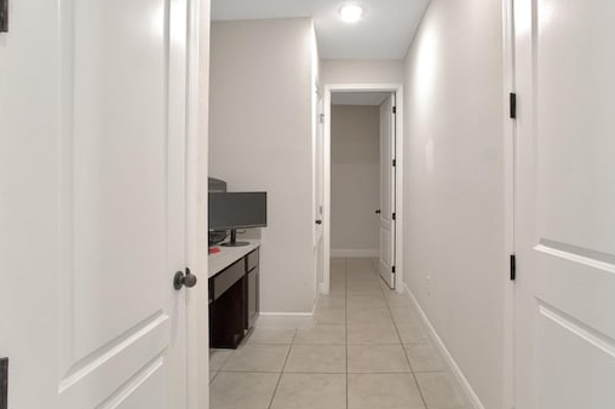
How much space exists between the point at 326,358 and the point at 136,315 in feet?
6.23

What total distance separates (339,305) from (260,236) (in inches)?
48.0

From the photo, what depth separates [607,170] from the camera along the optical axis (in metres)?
0.83

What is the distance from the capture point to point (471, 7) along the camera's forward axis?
5.88ft

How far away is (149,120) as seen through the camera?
3.30 feet

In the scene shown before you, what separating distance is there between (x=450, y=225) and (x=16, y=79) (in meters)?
2.22

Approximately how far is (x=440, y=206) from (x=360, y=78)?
224 cm

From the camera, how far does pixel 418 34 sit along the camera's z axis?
3.16 meters

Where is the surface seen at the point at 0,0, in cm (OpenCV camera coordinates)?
(-49, -33, 57)

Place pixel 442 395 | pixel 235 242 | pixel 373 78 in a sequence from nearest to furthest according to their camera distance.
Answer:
pixel 442 395, pixel 235 242, pixel 373 78

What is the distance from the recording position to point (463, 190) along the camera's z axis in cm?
197

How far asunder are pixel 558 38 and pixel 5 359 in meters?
1.57

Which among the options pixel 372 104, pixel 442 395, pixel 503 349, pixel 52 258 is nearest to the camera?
pixel 52 258

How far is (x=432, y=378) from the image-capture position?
2211 mm

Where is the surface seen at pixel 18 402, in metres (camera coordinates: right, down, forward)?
(-0.48, 0.33, 0.63)

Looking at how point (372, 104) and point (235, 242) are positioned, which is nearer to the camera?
point (235, 242)

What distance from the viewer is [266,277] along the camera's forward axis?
10.6 feet

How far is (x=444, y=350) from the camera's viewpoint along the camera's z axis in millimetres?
2338

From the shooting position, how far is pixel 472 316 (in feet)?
6.02

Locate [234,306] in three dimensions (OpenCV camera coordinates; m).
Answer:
(-0.55, 0.78, 2.69)

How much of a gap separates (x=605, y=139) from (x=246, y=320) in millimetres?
2579

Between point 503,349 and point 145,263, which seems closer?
point 145,263

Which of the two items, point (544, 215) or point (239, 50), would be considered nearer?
point (544, 215)
